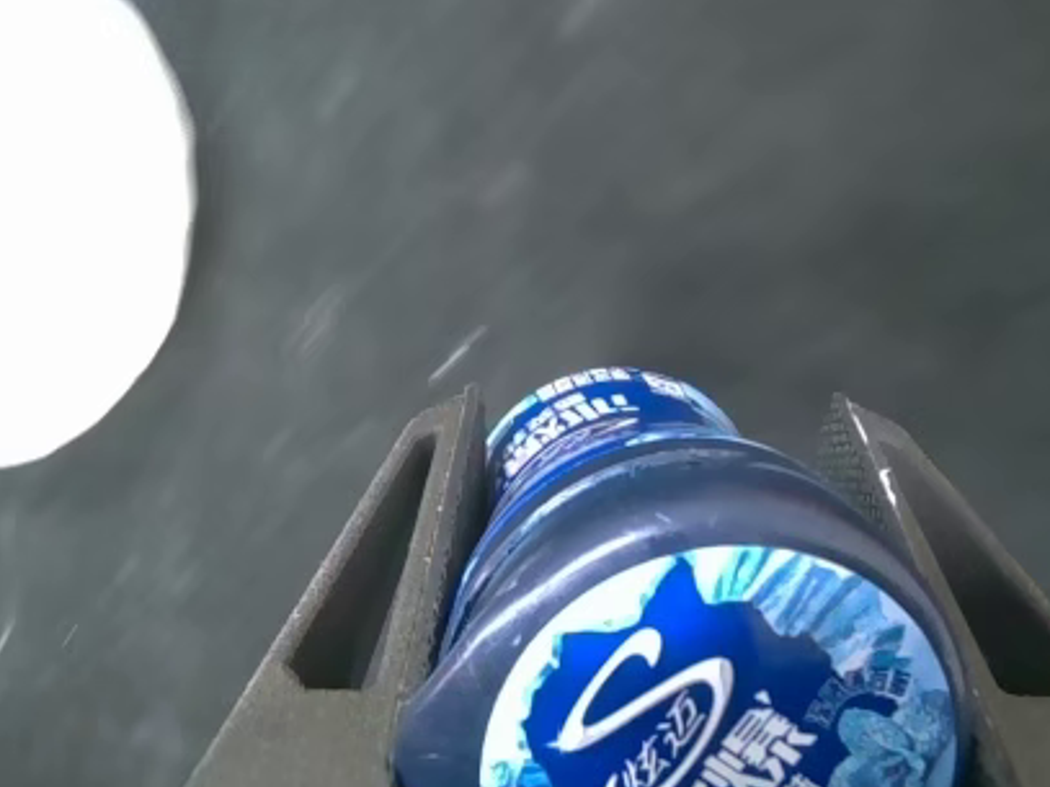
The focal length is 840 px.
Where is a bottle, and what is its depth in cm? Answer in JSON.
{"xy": [682, 713], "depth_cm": 6.9}
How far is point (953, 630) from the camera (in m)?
0.08
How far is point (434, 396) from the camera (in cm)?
17.6
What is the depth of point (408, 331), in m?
0.17
